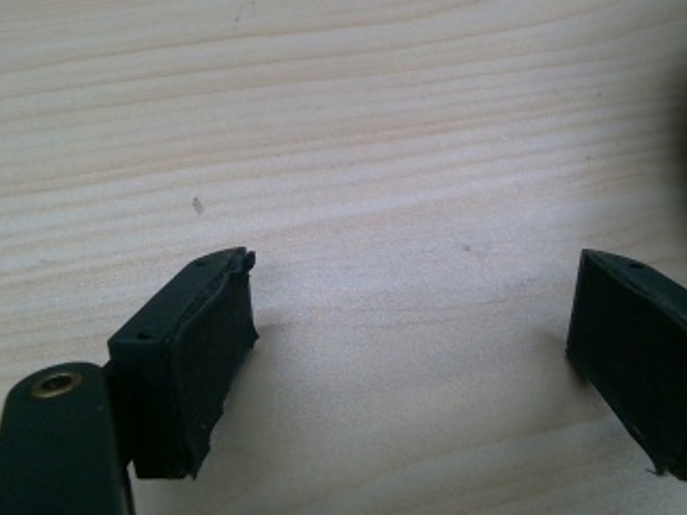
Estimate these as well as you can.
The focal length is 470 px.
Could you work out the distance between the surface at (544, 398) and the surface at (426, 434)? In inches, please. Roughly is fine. 1 inch.
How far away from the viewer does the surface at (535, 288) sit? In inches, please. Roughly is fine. 4 inches.
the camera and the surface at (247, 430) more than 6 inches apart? Nope.
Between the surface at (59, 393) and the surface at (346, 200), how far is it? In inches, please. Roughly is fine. 3 inches.
